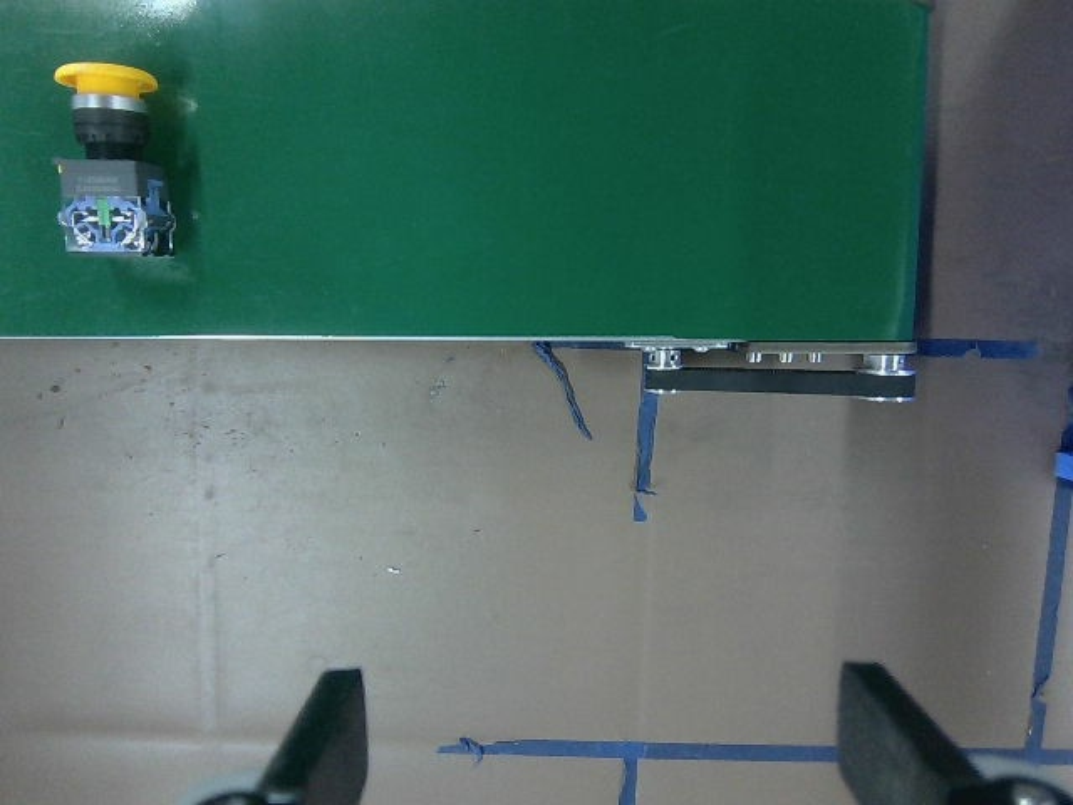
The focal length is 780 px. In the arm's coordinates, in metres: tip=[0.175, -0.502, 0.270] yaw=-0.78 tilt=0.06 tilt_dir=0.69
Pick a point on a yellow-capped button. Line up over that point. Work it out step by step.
Yellow-capped button: at (88, 76)
Where the gripper would land: (560, 478)
Offset right in the picture ≈ -0.199 m
Offset up in the picture ≈ 0.191 m
Picture right, in the arm's axes = (cos(yaw), sin(yaw)) = (cos(-0.78), sin(-0.78)) = (0.711, -0.703)
Picture up, in the arm's axes = (-sin(yaw), cos(yaw)) = (0.703, 0.711)
Move = offset right × picture right + offset up × picture up = -0.199 × (0.711, -0.703) + 0.191 × (0.703, 0.711) = (-0.007, 0.276) m
Target = tip + move = (0.175, -0.502) + (-0.007, 0.276) = (0.168, -0.226) m
Distance to move = √((-0.007)² + 0.276²) = 0.276 m
Lined up before the move (within 0.02 m)? 0.276 ≥ 0.02, so no
